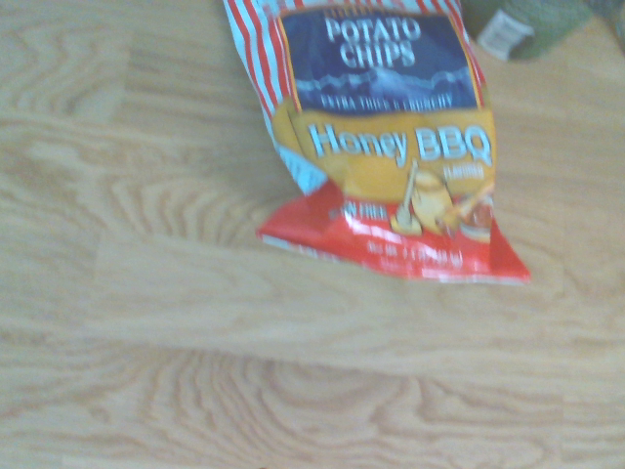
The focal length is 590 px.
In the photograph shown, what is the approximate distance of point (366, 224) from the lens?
0.265m

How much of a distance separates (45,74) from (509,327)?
27.6 centimetres

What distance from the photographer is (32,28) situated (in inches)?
11.94

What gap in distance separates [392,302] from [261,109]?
125mm

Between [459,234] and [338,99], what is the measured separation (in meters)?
0.084

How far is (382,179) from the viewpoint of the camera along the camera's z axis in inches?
10.56

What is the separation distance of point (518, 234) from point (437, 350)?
0.269ft

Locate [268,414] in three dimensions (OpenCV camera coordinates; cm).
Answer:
(-2.2, 9.1, 29.1)

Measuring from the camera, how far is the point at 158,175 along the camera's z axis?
302 millimetres

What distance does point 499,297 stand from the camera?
1.071 ft

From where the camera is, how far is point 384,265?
27.4 cm

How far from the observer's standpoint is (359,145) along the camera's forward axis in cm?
27.0

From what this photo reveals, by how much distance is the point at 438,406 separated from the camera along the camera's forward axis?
0.308 m

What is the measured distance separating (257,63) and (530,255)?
183 millimetres

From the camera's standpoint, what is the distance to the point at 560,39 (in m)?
0.334

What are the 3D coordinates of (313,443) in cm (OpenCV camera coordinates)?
(0.0, 10.5, 29.3)

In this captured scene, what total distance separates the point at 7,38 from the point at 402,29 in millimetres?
198

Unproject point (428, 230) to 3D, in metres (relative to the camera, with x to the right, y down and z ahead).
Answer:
(0.052, 0.000, 0.270)
